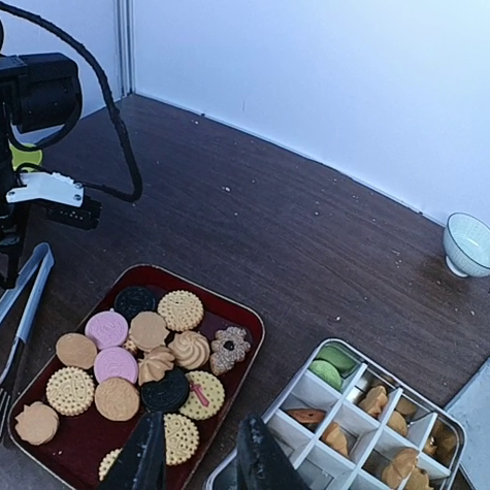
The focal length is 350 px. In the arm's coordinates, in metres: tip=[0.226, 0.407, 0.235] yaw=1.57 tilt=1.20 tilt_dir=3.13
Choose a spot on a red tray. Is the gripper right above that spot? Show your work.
Red tray: pixel (86, 437)
Where the gripper would land: (193, 486)
Error right in the image ≈ -0.096 m
Error up in the image ≈ 0.039 m
Image right, in the arm's axes = (cos(yaw), sin(yaw)) = (cos(1.57), sin(1.57)) = (0.001, 1.000)
Image up, in the arm's axes = (-sin(yaw), cos(yaw)) = (-1.000, 0.001)
Move = error right × image right + error up × image up = -0.096 × (0.001, 1.000) + 0.039 × (-1.000, 0.001) = (-0.039, -0.096) m
Target = tip + move = (0.226, 0.407) + (-0.039, -0.096) = (0.187, 0.311) m
Length of the move = √((-0.039)² + (-0.096)²) = 0.104 m
Lined up (within 0.02 m)? 0.104 ≥ 0.02, so no
